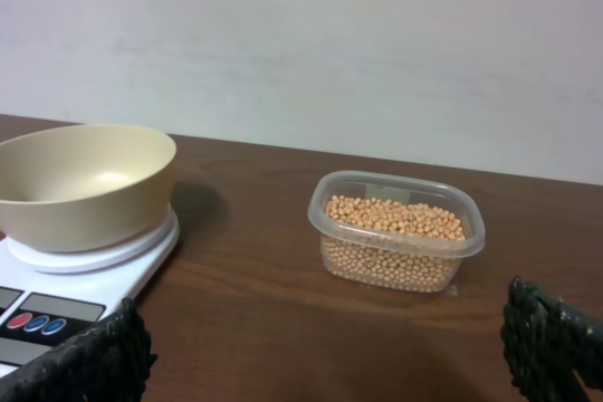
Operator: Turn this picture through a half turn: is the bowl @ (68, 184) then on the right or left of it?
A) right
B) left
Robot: A) right
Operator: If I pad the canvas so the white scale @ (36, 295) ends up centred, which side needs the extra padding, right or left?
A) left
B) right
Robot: A) left
